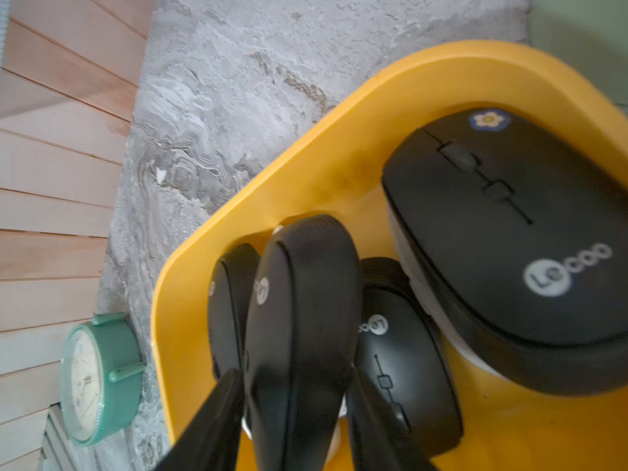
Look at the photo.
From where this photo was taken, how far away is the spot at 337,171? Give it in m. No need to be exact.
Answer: Measured from the camera, the spot at 337,171 is 0.16m away.
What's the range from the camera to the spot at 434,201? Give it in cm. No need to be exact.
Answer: The spot at 434,201 has a depth from the camera of 10cm.
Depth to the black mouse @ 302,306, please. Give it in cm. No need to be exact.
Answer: From where the picture was taken, the black mouse @ 302,306 is about 8cm away.
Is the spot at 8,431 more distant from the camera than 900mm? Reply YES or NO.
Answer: NO.
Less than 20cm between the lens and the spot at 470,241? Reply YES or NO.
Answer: YES.
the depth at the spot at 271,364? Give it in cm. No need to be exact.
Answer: The spot at 271,364 has a depth from the camera of 8cm.
